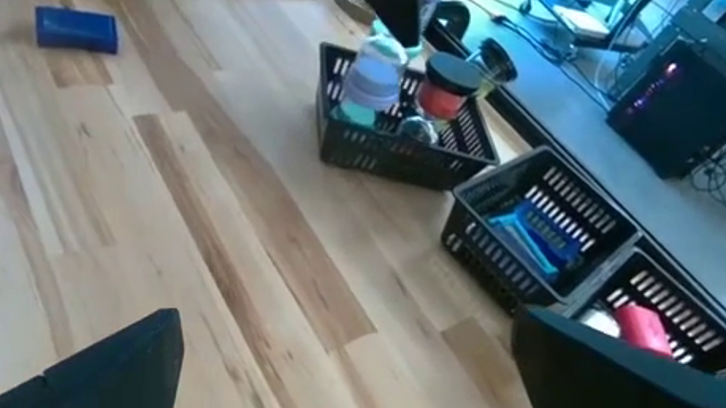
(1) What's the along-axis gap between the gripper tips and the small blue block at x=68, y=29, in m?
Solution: Approximately 0.350 m.
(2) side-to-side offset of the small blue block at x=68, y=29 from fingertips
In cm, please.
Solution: About 20.8 cm to the left, I think.
